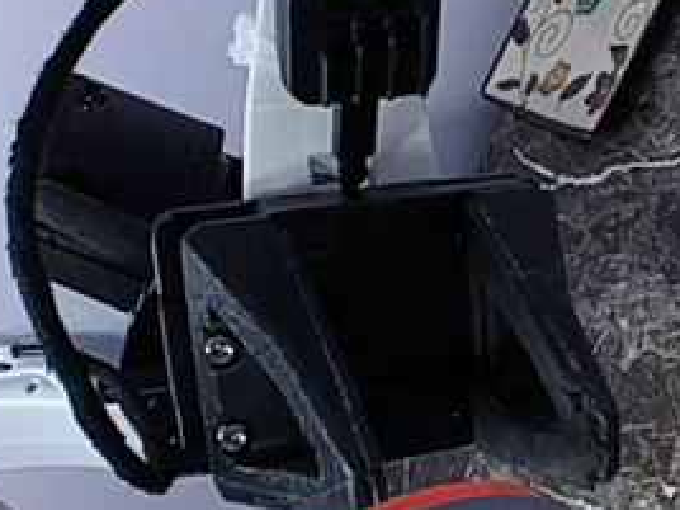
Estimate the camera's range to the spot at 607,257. About 0.556 meters from the camera.
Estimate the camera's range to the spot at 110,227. About 0.272 meters from the camera.
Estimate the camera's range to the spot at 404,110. About 0.228 meters from the camera.
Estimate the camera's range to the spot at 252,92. About 0.219 meters from the camera.
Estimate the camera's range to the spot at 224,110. About 0.751 meters from the camera.
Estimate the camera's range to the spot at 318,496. About 0.164 meters from the camera.
